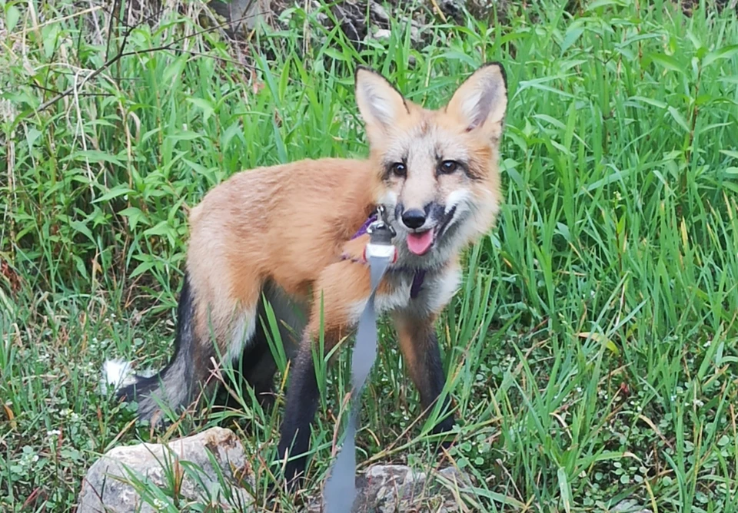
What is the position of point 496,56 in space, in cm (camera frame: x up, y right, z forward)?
(115, 73, 491)

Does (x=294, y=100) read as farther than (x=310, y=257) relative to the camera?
Yes

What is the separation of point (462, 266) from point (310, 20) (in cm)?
218

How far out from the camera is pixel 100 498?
2814mm

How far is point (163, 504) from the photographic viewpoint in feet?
8.95

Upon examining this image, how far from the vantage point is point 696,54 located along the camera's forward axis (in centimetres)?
402

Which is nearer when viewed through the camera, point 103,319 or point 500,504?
point 500,504

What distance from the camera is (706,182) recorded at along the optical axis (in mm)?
4199

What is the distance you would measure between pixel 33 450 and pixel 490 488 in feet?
5.77

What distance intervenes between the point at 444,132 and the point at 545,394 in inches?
41.0

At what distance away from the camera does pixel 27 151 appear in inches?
182

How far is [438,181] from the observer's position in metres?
3.15

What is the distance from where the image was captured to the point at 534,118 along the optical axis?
4328 millimetres

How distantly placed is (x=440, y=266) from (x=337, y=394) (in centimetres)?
67

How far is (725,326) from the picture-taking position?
11.7ft

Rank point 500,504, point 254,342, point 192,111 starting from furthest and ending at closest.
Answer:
point 192,111
point 254,342
point 500,504

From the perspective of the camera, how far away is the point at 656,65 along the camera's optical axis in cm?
488

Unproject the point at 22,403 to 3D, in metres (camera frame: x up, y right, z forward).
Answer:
(-0.60, -1.41, 3.48)

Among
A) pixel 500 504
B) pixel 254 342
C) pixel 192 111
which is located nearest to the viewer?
pixel 500 504

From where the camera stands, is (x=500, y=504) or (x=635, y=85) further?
(x=635, y=85)

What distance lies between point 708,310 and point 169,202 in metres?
2.71

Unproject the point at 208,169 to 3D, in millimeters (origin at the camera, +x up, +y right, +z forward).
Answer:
(446, -819, 4379)

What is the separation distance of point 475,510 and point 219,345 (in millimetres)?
1309
